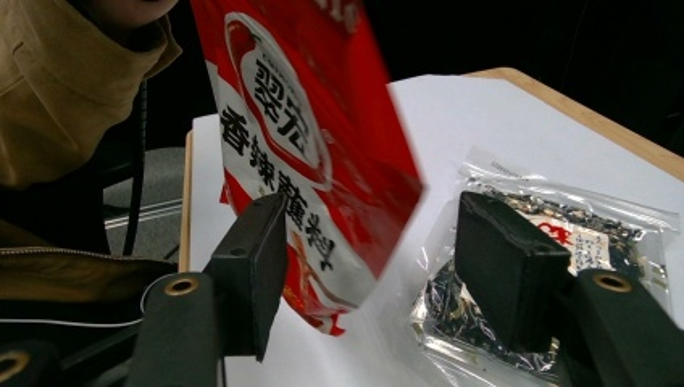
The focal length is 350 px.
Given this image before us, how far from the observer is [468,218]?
0.307ft

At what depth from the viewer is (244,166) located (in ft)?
0.650

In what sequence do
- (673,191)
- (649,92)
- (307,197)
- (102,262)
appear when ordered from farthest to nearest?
1. (649,92)
2. (673,191)
3. (102,262)
4. (307,197)

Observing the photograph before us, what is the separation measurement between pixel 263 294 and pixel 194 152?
1.419 ft

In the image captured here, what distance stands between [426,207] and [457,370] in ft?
0.536

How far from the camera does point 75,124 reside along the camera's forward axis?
0.960ft

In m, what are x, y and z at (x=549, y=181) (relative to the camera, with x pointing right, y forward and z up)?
(0.221, 0.371, 0.013)

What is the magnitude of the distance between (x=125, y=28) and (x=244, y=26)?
17.4 centimetres

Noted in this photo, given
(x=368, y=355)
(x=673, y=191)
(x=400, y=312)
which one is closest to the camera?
(x=368, y=355)

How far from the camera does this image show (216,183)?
411 mm

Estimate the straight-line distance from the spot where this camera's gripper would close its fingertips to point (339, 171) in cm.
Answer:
2.8

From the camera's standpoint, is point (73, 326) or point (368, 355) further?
point (73, 326)

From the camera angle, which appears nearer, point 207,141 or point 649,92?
point 207,141

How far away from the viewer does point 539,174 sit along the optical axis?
1.279 feet

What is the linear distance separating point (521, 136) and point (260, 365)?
15.87 inches

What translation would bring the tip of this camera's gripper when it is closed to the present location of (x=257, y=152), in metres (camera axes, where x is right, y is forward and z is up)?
(-0.052, 0.069, 0.028)

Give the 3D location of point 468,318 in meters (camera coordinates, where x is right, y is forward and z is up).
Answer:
(0.090, 0.249, -0.089)

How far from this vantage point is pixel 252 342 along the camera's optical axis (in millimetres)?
73

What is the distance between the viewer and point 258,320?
7.3 centimetres

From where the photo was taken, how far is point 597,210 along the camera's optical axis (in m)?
0.325

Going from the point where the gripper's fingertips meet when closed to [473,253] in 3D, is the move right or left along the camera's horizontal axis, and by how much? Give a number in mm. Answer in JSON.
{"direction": "right", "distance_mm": 25}

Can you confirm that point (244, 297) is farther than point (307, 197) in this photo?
No

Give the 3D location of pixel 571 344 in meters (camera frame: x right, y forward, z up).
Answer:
(0.043, 0.064, -0.028)

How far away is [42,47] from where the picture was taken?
0.246 m

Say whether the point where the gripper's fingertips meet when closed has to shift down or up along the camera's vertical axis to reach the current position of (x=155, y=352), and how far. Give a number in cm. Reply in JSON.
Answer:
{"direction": "down", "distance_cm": 1.7}

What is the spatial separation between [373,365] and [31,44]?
334 millimetres

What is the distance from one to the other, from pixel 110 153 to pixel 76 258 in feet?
0.472
